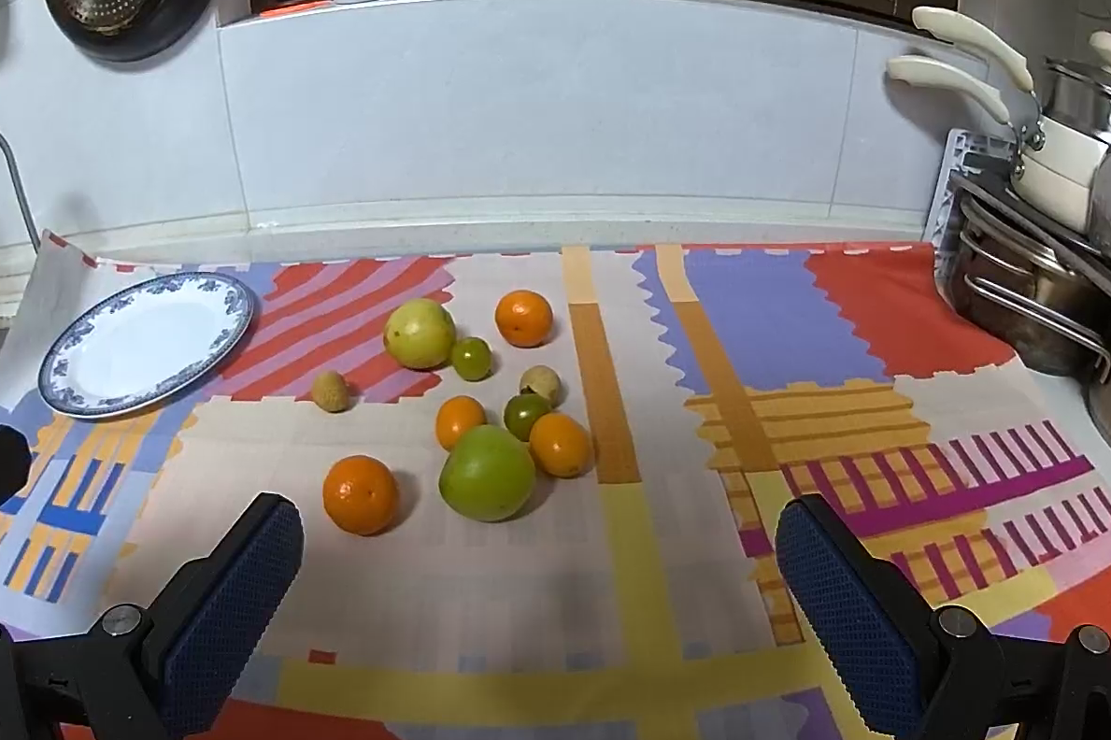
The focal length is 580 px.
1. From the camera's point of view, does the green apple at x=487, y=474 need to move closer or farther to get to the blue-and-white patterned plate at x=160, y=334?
Farther.
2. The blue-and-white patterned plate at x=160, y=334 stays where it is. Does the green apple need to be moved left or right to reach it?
Left.
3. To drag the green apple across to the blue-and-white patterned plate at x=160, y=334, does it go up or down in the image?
Up.
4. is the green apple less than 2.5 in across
Yes.
